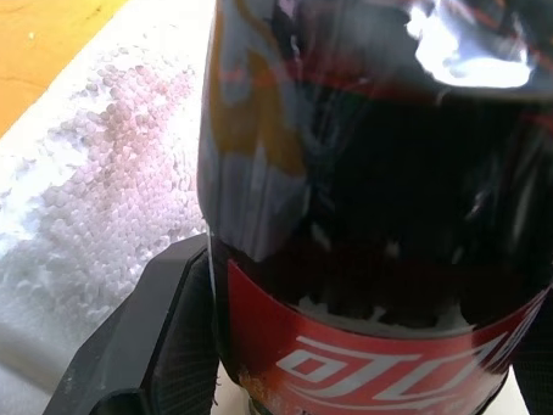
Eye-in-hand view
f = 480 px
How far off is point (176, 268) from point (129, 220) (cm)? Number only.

2.1

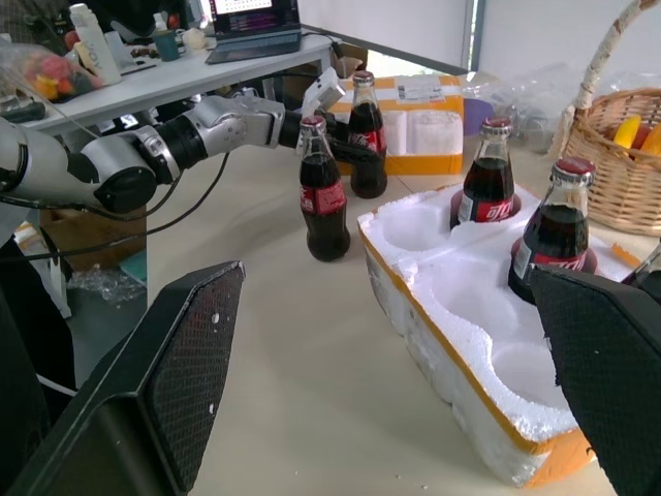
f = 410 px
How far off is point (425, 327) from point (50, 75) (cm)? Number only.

140.5

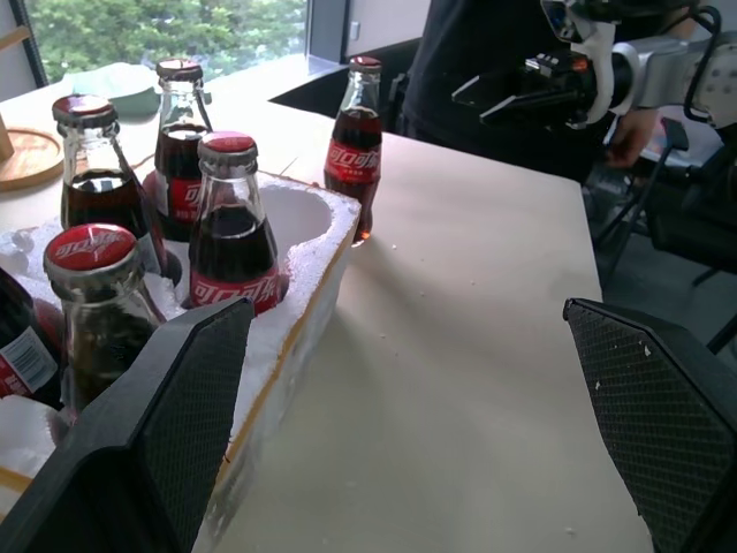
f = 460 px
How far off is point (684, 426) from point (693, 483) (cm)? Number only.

0.7

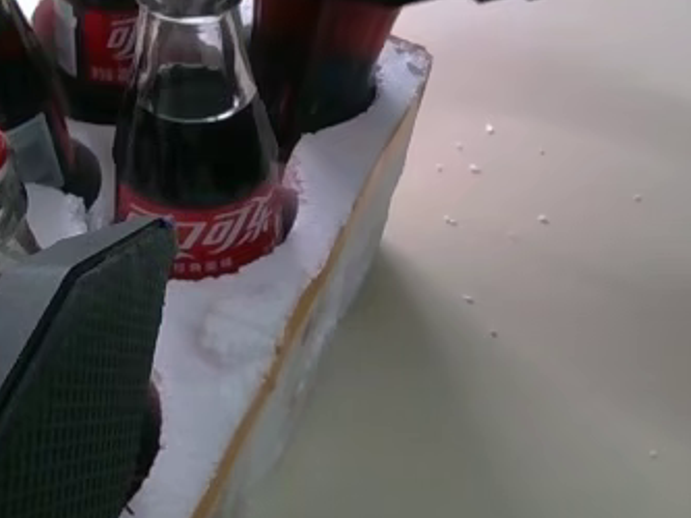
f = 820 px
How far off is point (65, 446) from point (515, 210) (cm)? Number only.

35.0

